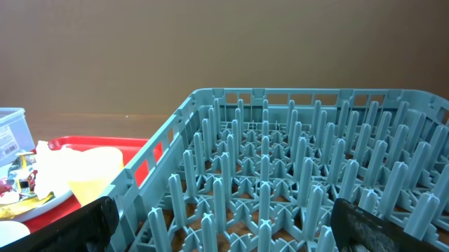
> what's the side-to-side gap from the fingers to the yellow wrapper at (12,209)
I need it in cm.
Left by 28.4 cm.
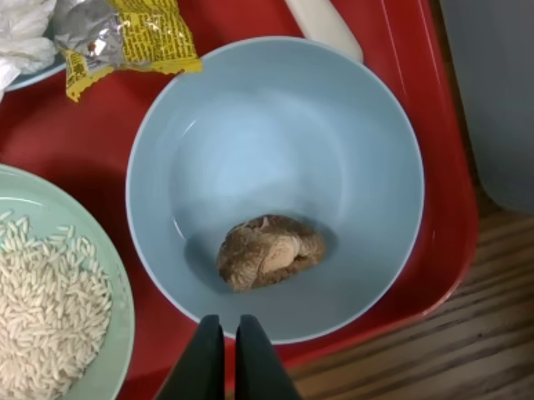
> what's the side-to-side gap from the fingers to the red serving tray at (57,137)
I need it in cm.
Left by 8.0 cm.
